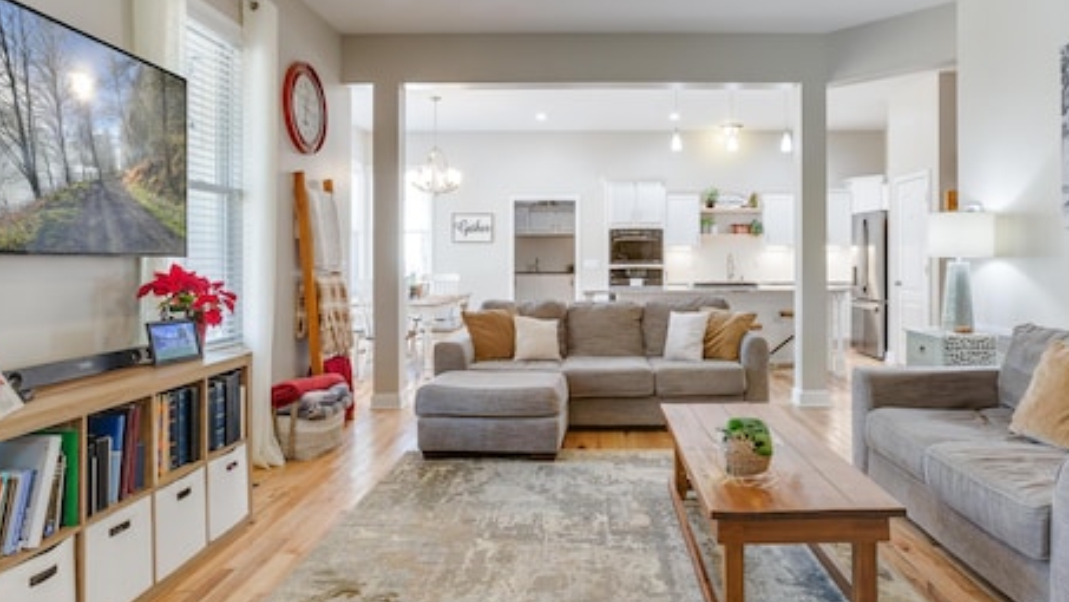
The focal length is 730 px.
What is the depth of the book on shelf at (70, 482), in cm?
221.1
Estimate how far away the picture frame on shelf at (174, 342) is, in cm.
298.8
